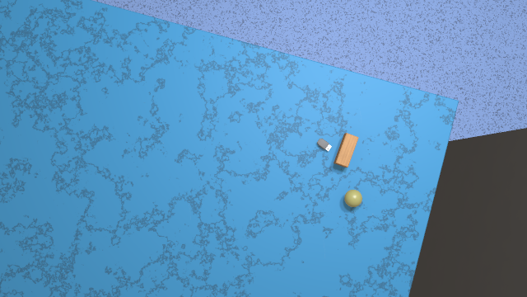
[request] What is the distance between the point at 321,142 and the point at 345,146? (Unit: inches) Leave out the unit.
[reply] 2.2
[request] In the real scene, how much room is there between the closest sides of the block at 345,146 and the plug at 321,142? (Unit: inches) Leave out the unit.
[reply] 0.7
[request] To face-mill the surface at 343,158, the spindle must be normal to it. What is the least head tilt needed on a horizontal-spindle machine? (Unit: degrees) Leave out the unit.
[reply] 90
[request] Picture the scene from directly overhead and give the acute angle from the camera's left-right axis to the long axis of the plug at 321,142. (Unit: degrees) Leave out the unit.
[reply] 37
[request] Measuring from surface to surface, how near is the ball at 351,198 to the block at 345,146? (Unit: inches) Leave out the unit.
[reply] 2.0
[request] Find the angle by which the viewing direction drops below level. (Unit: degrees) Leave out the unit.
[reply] 87
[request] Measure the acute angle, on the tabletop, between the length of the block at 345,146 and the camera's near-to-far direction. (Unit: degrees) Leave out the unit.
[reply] 25
